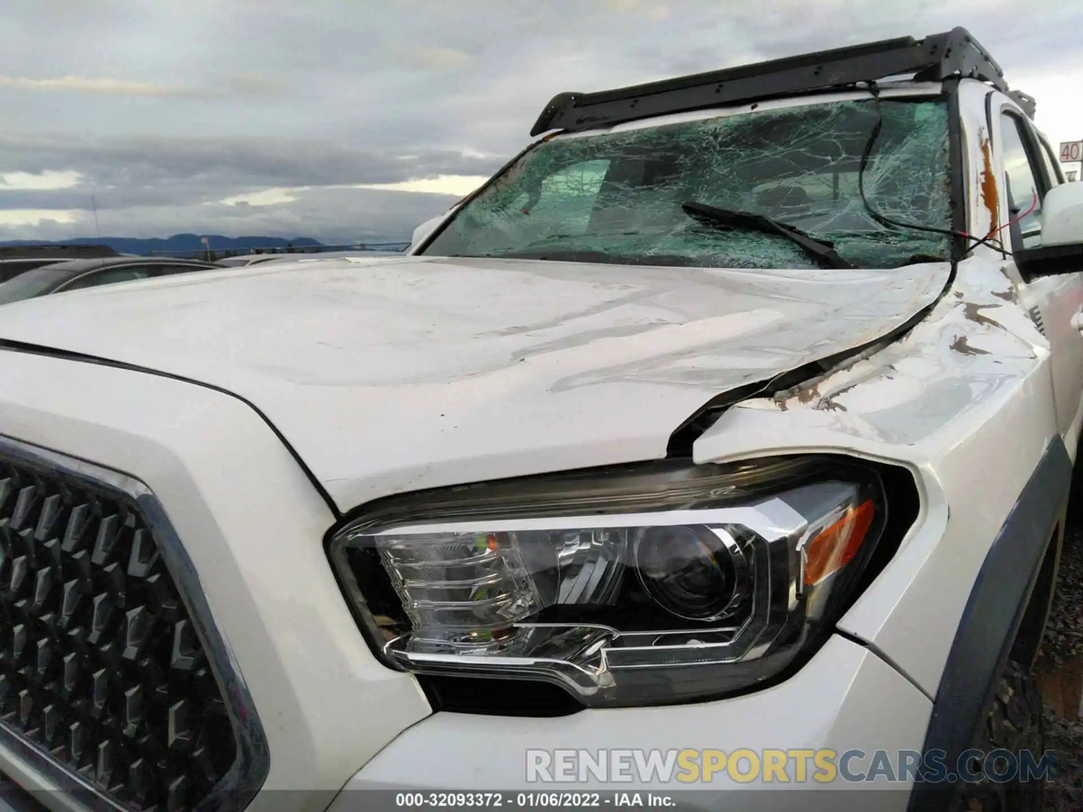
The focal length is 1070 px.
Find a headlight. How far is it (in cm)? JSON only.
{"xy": [615, 575], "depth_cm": 117.4}
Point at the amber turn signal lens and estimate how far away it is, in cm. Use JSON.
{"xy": [837, 542], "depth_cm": 117.4}
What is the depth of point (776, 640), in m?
1.14
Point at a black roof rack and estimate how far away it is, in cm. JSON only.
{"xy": [782, 80], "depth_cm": 237.4}
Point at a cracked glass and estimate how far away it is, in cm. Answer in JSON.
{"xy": [731, 177], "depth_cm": 226.3}
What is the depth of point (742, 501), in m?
1.15
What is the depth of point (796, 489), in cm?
117.5
